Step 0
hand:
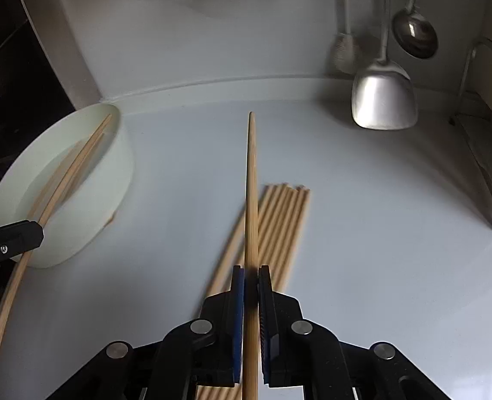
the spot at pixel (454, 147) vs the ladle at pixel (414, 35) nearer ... the ladle at pixel (414, 35)
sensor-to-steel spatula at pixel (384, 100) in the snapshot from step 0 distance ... 29.1 centimeters
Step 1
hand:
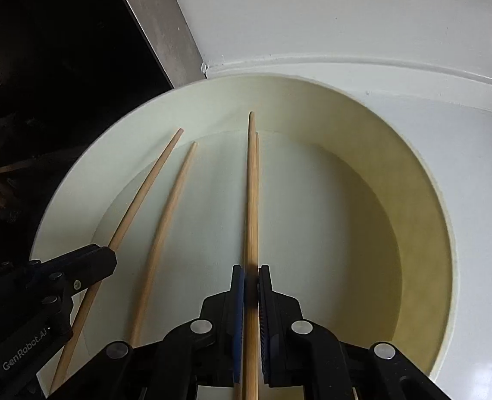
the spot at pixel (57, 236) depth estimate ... 18.8 centimeters
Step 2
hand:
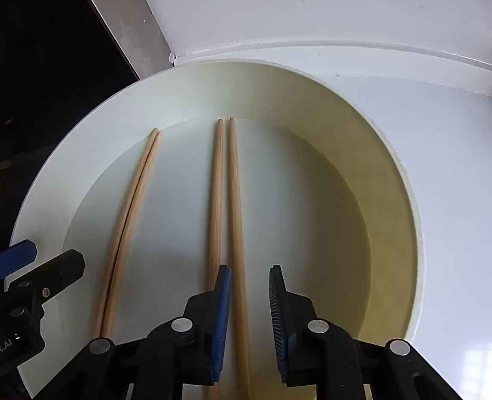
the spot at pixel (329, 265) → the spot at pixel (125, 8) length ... 28.3 centimeters
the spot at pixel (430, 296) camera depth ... 14.7 centimeters
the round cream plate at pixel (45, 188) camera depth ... 19.1 centimeters
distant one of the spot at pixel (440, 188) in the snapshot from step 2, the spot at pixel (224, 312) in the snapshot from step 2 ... the spot at pixel (440, 188) in the snapshot from step 2
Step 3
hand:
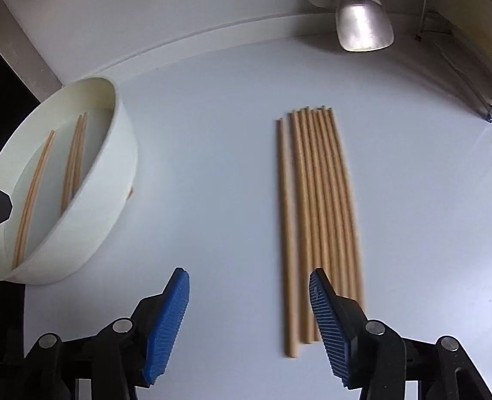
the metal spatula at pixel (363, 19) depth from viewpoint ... 28.1 centimeters
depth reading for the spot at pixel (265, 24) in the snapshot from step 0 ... 32.8 centimeters
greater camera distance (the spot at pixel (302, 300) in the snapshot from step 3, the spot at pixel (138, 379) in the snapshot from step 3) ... the spot at pixel (302, 300) in the snapshot from step 3
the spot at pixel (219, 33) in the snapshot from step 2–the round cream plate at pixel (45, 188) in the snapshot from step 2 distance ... 24.1 centimeters
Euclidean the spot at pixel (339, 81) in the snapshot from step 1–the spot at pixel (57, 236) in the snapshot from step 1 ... 32.7 centimeters
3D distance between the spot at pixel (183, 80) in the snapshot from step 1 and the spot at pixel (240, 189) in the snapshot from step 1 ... 14.3 centimeters
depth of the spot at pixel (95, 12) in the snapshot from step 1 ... 16.1 centimeters
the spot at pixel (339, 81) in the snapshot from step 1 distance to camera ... 26.8 centimeters
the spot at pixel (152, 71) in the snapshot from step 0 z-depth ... 42.4 centimeters
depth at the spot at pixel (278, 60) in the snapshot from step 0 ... 37.3 centimeters
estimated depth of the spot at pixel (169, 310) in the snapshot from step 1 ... 17.0 centimeters
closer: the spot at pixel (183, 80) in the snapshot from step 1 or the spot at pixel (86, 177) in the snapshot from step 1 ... the spot at pixel (86, 177) in the snapshot from step 1
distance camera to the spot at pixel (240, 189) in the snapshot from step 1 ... 20.7 centimeters
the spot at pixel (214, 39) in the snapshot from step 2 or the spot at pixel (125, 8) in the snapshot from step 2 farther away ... the spot at pixel (214, 39) in the snapshot from step 2
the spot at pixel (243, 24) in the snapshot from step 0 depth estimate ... 33.6 centimeters
